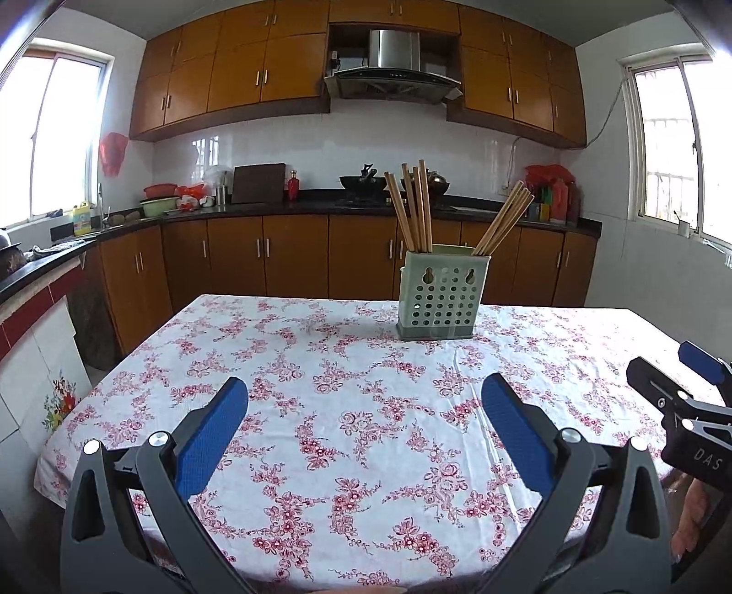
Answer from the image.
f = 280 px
The distance between the lens and the floral-clothed worktop at (366,457) is 0.22 m.
The image puts the point at (280,108) at a depth of 1.52 m.
Measured point to point, the floral-clothed worktop at (366,457) and the point at (280,108) are 2.00 m apart.
Measured from the camera, the point at (330,281) is 1.58 m away.
The range from the camera to the point at (347,262) is 1.55 m.
The range offset of the point at (259,158) beyond the point at (484,332) is 1.36 m.
The point at (160,202) has a depth from the camera of 1.60 m.
The point at (258,235) lies at roughly 1.47 m from the camera.
